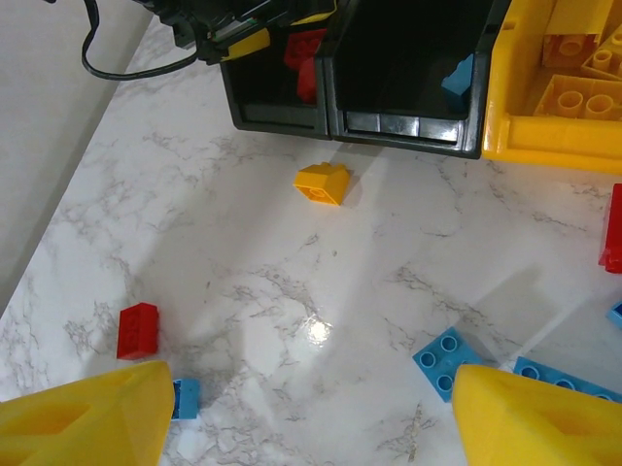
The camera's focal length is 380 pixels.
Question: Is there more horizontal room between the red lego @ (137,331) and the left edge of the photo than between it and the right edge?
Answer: no

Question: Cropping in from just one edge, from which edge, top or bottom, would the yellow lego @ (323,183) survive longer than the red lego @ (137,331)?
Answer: bottom

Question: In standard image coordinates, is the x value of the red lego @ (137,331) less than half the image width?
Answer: yes

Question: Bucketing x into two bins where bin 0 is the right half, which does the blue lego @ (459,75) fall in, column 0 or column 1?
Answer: column 0

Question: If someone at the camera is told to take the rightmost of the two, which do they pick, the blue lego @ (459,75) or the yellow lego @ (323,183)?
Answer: the blue lego

